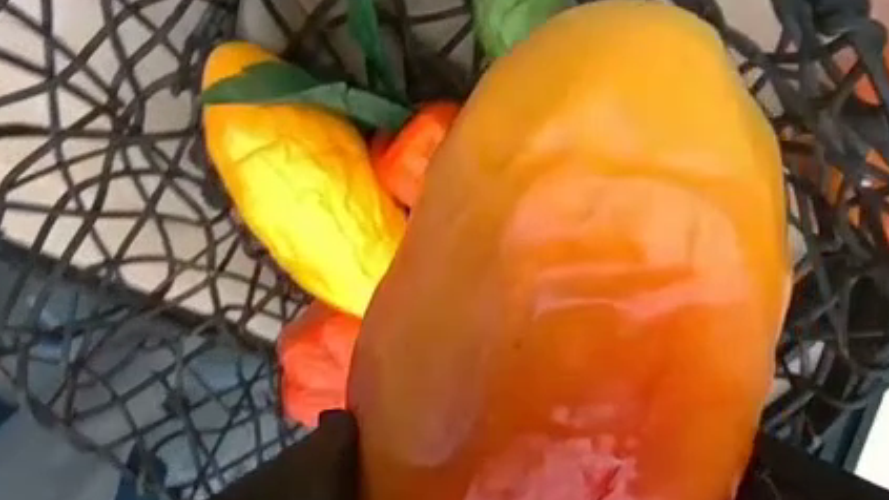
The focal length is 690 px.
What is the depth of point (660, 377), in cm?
8.0
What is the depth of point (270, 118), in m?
0.231
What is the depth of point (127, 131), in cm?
27.7
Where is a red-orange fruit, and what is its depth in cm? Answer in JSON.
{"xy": [574, 339], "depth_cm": 7.8}
